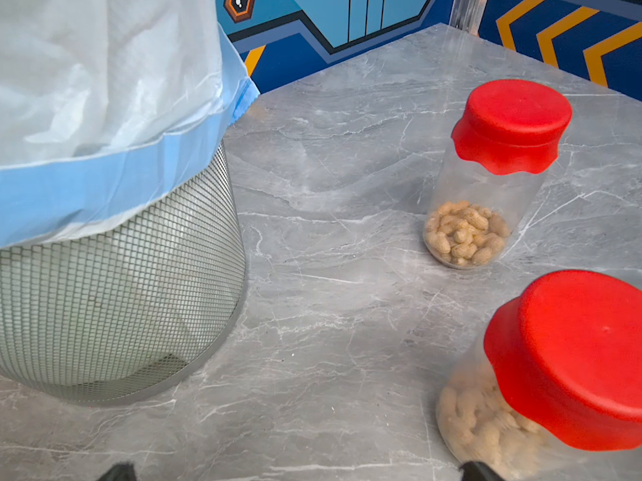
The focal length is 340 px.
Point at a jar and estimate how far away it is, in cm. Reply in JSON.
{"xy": [502, 147], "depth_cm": 22.9}
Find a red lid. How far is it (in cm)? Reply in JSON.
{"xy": [593, 358], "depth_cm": 13.7}
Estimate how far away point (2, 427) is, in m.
0.267
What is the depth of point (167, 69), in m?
0.132
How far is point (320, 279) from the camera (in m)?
0.326
